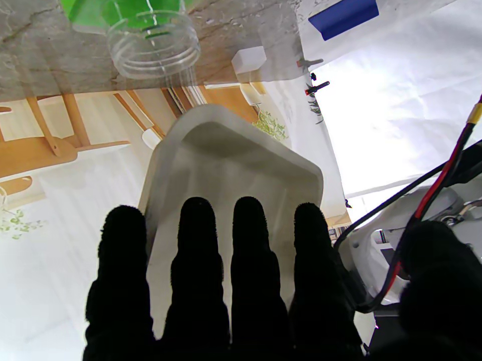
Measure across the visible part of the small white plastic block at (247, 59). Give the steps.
Physical size: about 7.5 cm
Edge pixels: (232, 63), (265, 56)
Size in the image = sqrt((265 - 232)^2 + (63 - 56)^2) = 34 px
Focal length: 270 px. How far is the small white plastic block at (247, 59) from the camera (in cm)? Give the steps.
Distance from the camera = focal length * physical size / size in the image = 270 * 7.5 / 34 = 59.6 cm
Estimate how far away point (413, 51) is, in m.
1.50
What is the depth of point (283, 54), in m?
0.69
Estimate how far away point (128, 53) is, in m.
0.14
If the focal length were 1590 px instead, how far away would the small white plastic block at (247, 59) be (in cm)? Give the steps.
Distance from the camera = focal length * physical size / size in the image = 1590 * 7.5 / 34 = 350.7 cm
